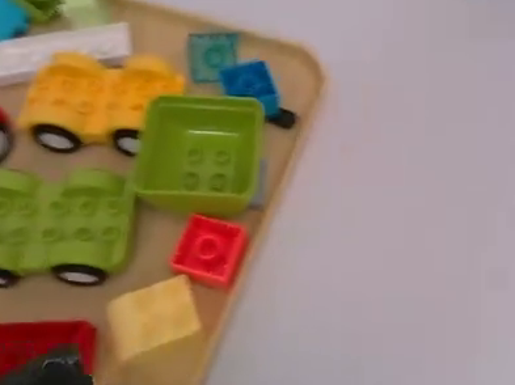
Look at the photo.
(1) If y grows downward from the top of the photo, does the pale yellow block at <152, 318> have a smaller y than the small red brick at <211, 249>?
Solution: no
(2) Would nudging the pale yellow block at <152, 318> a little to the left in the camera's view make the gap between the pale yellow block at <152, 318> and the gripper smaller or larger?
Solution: larger
